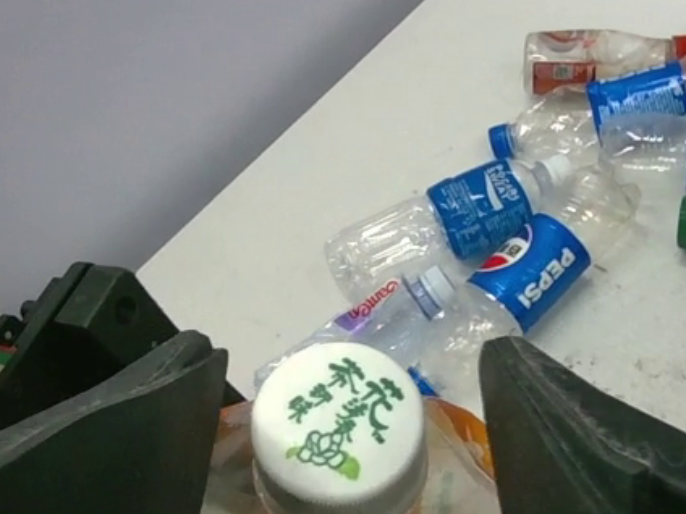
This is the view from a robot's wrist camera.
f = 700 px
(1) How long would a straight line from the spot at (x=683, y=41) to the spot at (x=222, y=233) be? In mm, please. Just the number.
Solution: 468
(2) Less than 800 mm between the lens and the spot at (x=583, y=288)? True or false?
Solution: true
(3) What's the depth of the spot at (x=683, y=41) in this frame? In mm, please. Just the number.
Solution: 605
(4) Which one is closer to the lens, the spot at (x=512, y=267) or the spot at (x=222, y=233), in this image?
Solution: spot at (x=512, y=267)
